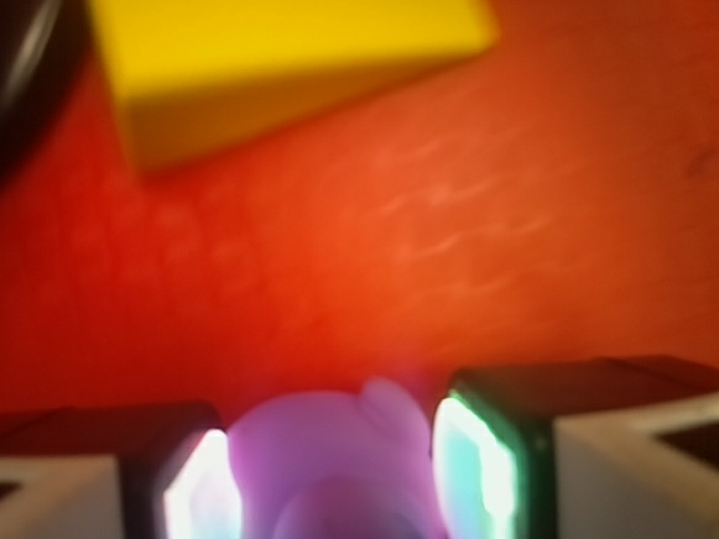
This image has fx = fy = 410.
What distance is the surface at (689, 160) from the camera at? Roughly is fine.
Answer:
Roughly 4 in
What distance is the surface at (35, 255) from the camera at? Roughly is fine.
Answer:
Roughly 3 in
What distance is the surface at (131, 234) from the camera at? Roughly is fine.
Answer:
Roughly 3 in
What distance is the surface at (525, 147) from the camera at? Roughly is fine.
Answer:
Roughly 4 in
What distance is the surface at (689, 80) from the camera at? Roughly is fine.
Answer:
Roughly 4 in
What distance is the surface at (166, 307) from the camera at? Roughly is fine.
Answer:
Roughly 3 in
